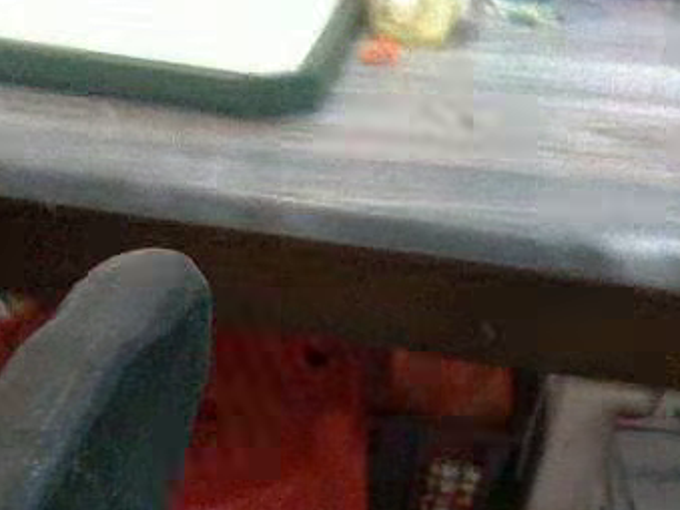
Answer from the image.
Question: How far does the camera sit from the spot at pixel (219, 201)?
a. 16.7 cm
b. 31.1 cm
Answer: b

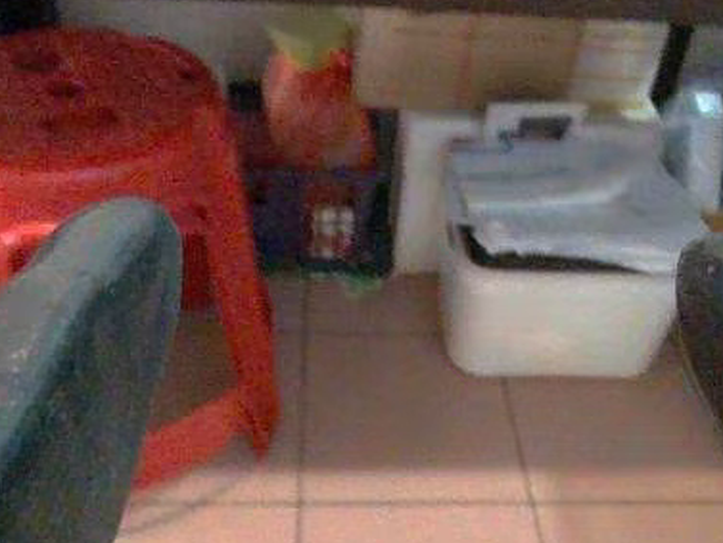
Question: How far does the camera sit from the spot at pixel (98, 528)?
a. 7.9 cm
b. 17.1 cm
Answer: a

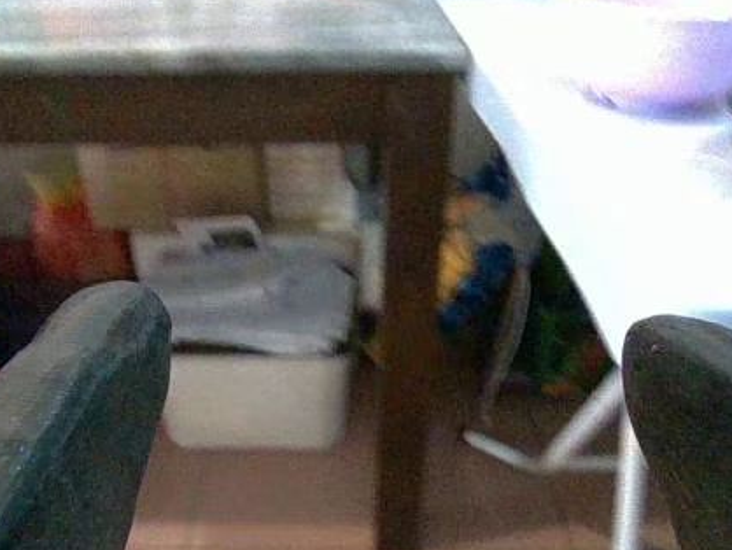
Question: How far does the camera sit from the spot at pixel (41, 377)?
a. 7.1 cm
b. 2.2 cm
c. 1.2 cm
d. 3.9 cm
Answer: a

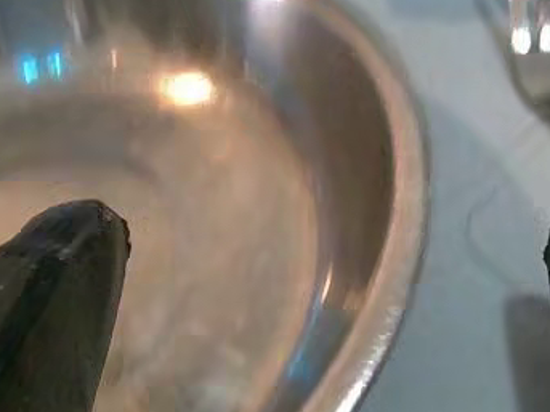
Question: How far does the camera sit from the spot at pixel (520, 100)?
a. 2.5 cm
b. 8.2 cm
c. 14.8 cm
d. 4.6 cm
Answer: c

